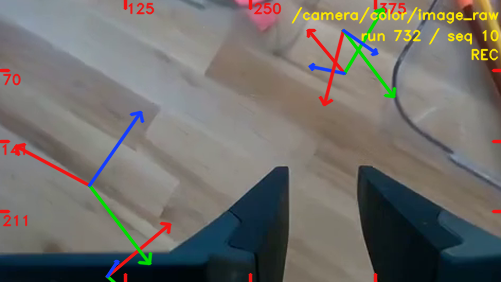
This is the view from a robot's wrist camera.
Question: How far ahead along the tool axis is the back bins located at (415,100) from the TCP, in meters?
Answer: 0.181 m.

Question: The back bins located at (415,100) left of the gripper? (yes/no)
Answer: No.

